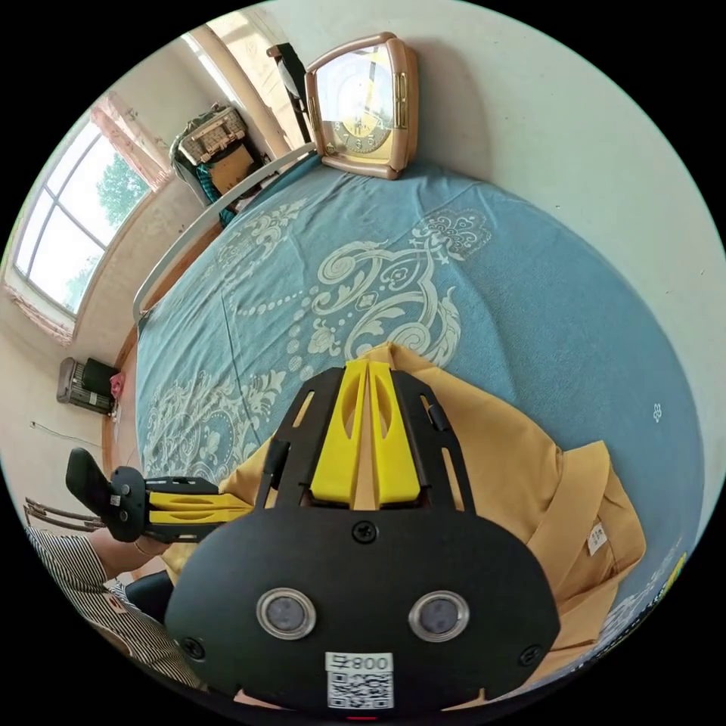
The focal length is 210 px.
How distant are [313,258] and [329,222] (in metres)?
0.12

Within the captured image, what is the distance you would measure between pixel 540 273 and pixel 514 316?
10.7 cm

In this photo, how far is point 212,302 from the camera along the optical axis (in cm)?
46.4

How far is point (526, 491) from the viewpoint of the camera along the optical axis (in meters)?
0.16

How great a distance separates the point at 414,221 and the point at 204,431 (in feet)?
1.88

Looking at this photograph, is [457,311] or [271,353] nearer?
[457,311]

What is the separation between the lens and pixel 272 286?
403mm

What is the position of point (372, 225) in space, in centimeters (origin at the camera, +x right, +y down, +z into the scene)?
(2.0, -29.2, 38.1)

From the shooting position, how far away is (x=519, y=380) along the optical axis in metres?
0.22

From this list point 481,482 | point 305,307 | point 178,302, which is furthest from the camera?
point 178,302

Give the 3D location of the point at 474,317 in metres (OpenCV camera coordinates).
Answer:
(0.150, -0.068, 0.257)

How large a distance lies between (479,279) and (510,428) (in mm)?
212

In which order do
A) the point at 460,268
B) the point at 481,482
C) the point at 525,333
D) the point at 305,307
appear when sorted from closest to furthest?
1. the point at 481,482
2. the point at 525,333
3. the point at 460,268
4. the point at 305,307

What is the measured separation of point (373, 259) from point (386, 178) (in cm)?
32.1

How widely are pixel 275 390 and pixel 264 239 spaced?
45.4 centimetres

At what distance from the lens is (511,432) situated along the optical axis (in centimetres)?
18.5

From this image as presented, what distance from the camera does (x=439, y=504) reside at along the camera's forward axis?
0.180ft

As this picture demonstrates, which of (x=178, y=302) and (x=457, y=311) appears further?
(x=178, y=302)

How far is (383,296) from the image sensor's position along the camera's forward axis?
313 mm

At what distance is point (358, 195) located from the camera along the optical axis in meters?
0.44

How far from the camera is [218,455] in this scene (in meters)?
0.31

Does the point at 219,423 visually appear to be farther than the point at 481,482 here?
Yes

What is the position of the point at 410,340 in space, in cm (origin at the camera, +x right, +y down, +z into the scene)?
(6.4, -3.6, 27.8)
